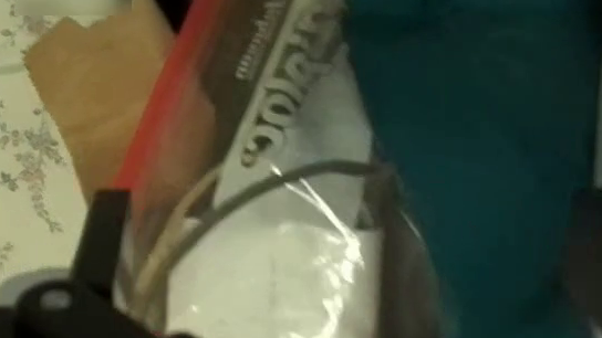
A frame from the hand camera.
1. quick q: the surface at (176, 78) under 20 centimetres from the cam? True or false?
False
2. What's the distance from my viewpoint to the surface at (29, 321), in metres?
0.108 metres
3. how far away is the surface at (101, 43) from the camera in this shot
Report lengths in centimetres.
31.5 centimetres
